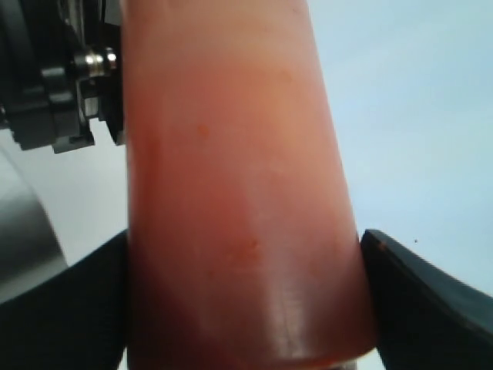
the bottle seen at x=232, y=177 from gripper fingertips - 1.7 in
